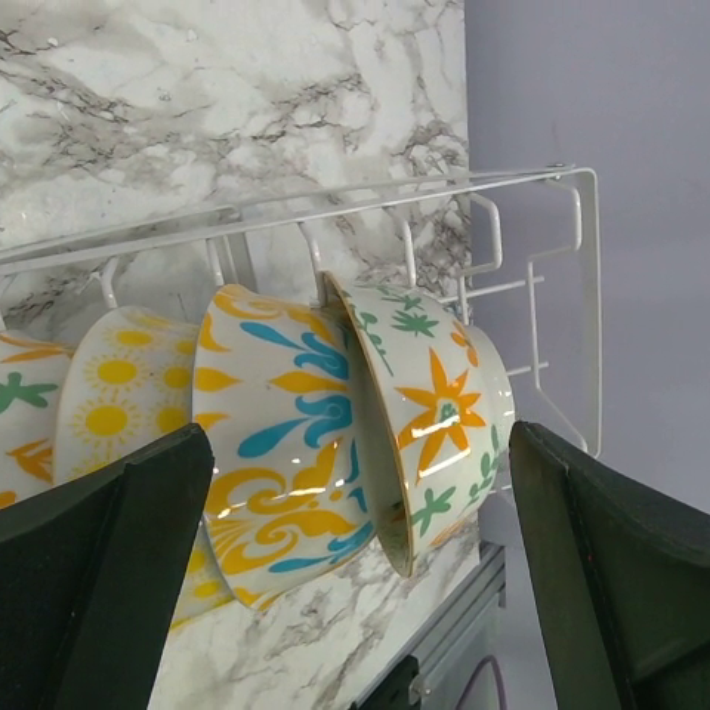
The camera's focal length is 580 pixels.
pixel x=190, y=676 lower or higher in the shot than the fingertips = lower
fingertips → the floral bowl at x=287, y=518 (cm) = 4.4
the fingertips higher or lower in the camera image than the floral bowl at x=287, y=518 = higher
